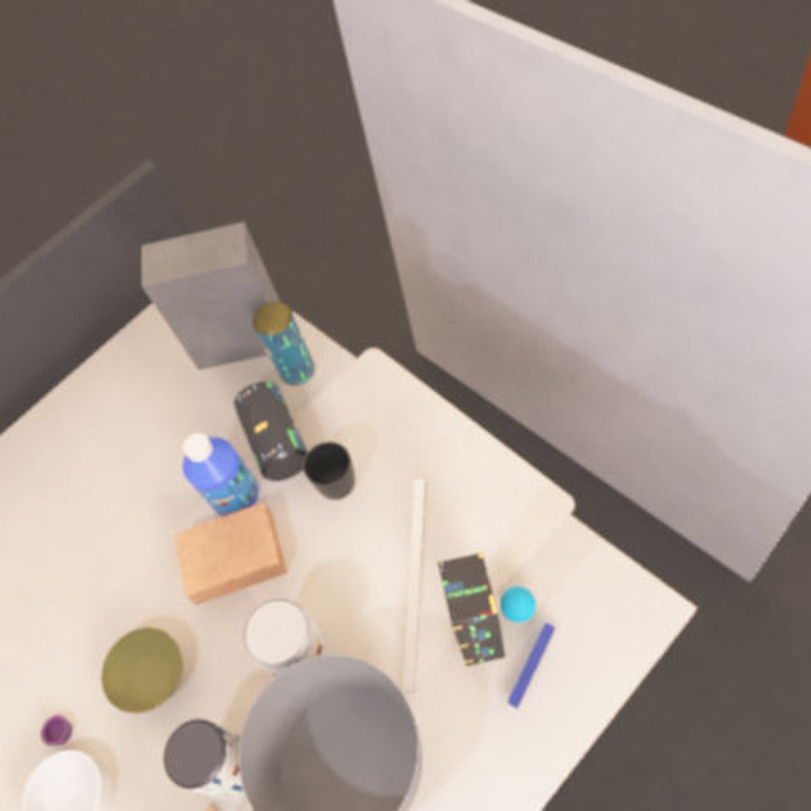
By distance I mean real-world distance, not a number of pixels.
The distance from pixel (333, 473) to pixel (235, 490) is 5.1 inches.
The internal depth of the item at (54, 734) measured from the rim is 0.4 inches.
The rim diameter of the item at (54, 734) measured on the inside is 1.0 inches.
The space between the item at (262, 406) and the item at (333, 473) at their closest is 0.4 inches.
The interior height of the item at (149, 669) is 1.2 inches.
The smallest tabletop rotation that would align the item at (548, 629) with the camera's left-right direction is 61°.
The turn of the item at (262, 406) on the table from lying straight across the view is 65°.
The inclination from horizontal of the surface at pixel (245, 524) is 0°.
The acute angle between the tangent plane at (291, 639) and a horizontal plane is 0°.
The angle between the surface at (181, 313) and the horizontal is 90°.
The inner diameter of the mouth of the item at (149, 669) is 3.8 inches.
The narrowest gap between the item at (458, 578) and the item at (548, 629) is 0.9 inches.
